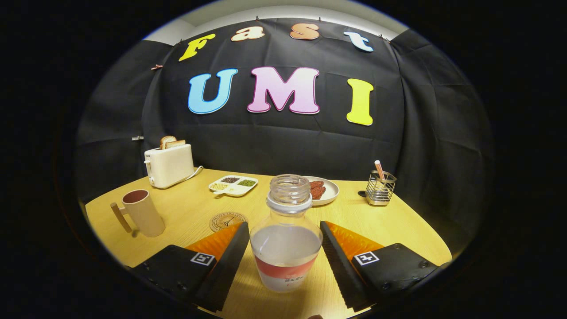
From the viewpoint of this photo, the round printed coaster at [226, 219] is 0.273 metres away.
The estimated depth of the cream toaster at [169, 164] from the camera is 0.416 metres.
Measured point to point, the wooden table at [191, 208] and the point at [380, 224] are 0.488 metres apart.
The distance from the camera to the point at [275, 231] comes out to 0.103 metres.
